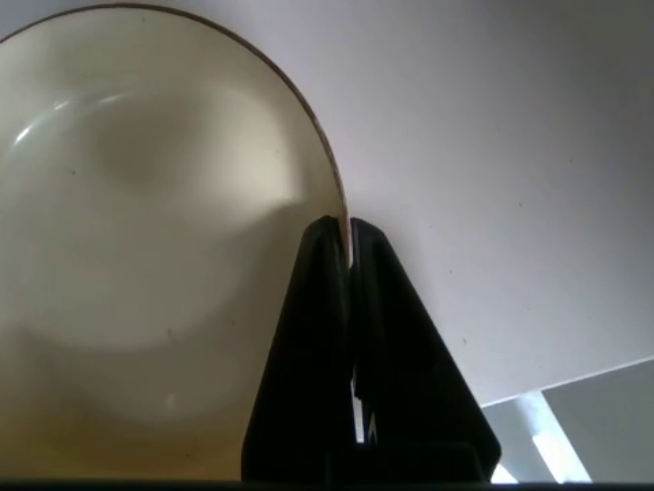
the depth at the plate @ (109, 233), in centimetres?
Roughly 17.5cm.

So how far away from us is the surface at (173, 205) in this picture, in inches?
6.8in or so.

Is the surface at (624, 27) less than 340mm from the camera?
yes

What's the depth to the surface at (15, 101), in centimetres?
Roughly 16.3cm from the viewpoint.

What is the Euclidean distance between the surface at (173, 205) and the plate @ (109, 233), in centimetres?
Best guess: 2.9cm.

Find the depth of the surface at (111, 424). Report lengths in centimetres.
Roughly 16.0cm.

